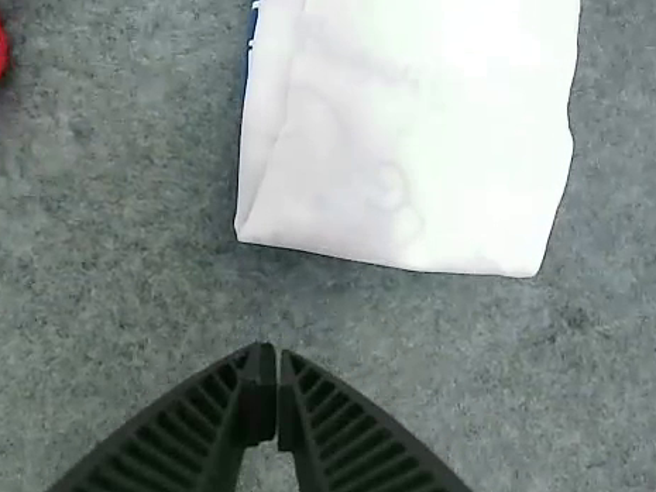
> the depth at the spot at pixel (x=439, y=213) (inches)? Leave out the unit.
11.1
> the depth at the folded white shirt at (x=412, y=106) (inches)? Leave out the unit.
11.1
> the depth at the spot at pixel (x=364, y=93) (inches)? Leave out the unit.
11.0
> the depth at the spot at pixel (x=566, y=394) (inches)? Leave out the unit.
13.0
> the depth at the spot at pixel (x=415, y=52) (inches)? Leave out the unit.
11.3
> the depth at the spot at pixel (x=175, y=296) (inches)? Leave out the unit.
11.7
